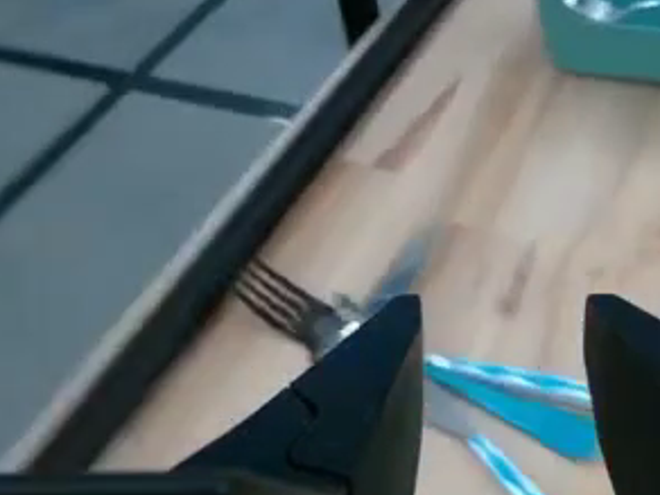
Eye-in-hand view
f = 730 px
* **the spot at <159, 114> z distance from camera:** 194.4 centimeters.
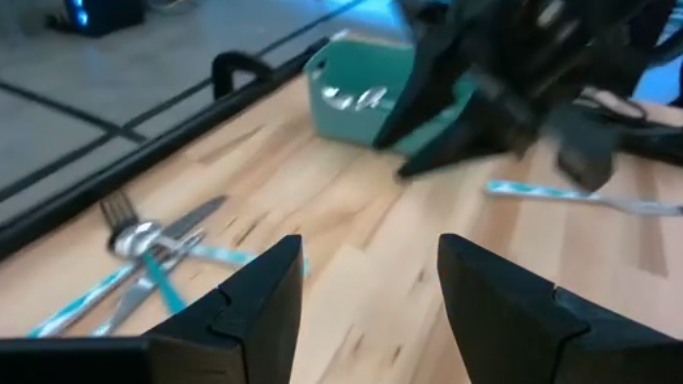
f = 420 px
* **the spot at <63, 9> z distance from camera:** 290.8 centimeters.
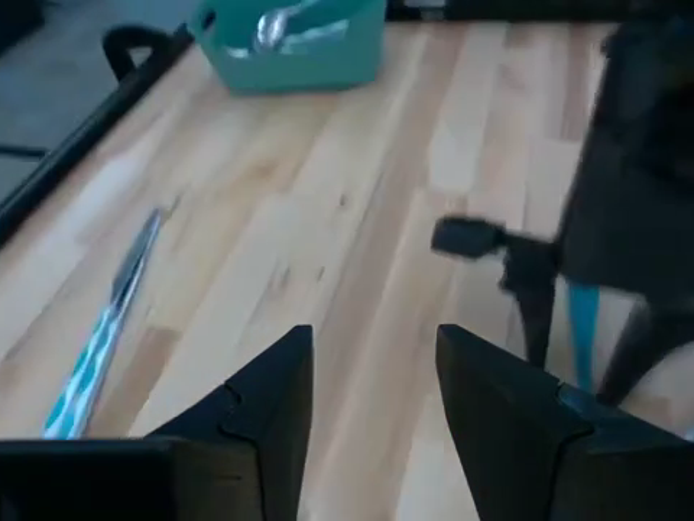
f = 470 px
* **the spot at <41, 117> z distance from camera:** 222.0 centimeters.
